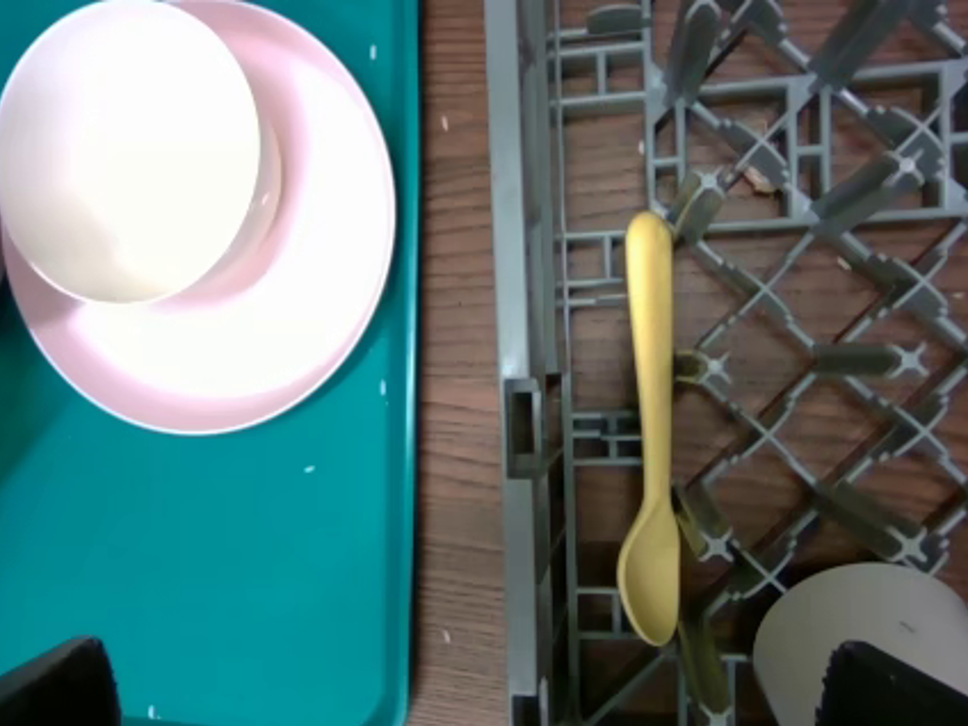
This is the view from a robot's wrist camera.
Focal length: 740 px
Measured sideways from the fingers, the position of the plate located at (x=195, y=364) is 12.6 centimetres to the left.
The straight-line distance between the gripper tips and the small white bowl located at (x=135, y=151) is 32.4 centimetres.
In the left-right direction, the yellow spoon located at (x=647, y=571) is displaced from the claw by 6.3 centimetres to the right.
With respect to the fingers, the teal tray located at (x=53, y=526) is located on the left.
The remaining forward travel before the fingers are even with the teal tray located at (x=53, y=526) is 23.5 centimetres.
